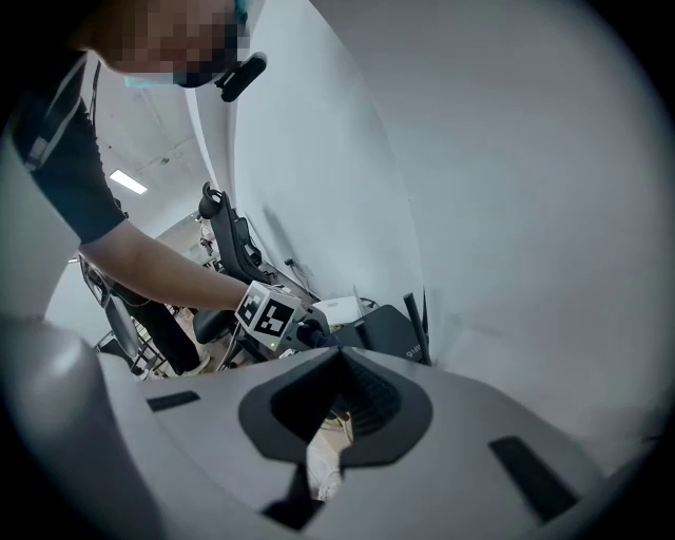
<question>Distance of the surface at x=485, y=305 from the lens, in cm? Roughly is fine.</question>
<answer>12 cm</answer>
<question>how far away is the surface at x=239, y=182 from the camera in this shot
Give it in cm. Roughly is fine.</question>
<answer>124 cm</answer>
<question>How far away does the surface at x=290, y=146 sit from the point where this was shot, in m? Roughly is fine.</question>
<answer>0.41 m</answer>
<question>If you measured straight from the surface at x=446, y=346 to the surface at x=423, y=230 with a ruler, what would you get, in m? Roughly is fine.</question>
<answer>0.18 m</answer>
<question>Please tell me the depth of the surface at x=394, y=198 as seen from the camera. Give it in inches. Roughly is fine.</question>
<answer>11 in</answer>
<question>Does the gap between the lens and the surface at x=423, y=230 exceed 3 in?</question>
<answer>yes</answer>
